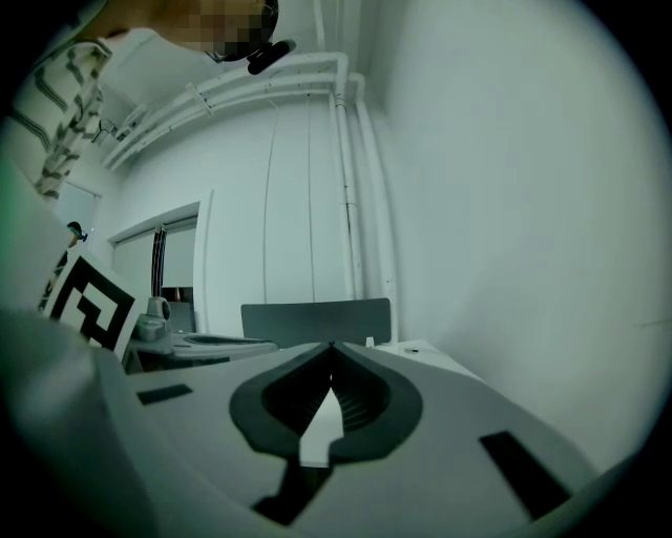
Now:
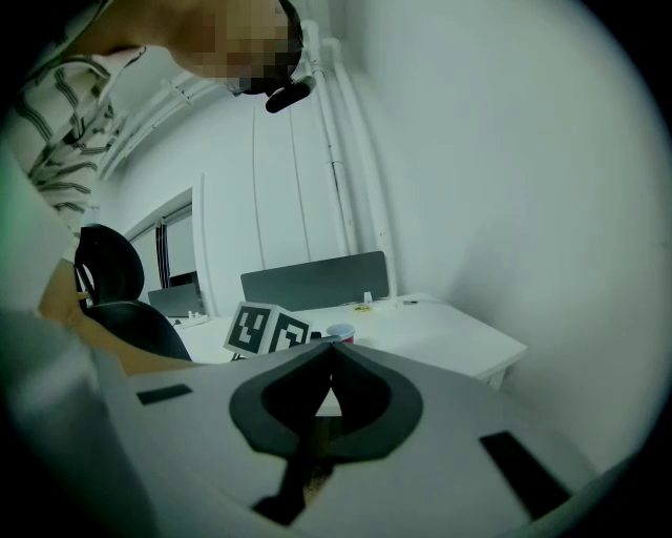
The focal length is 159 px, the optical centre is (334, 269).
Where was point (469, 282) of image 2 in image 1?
[469, 337]
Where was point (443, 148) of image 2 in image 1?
[458, 208]
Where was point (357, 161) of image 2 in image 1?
[370, 204]
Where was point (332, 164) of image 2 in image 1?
[346, 205]
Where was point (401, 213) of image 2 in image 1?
[407, 261]
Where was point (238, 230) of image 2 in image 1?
[243, 256]
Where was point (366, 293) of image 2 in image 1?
[369, 338]
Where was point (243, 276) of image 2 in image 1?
[243, 307]
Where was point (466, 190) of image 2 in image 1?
[476, 254]
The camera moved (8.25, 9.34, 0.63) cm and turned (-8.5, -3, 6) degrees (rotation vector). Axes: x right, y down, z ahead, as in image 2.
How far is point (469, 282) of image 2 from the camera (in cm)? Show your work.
In image 1: (469, 337)
Lens distortion: too large to triangulate
Depth by eye ≈ 50.9 cm
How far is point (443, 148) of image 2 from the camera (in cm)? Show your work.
In image 1: (458, 208)
Lens distortion: too large to triangulate
Depth by eye ≈ 47.4 cm
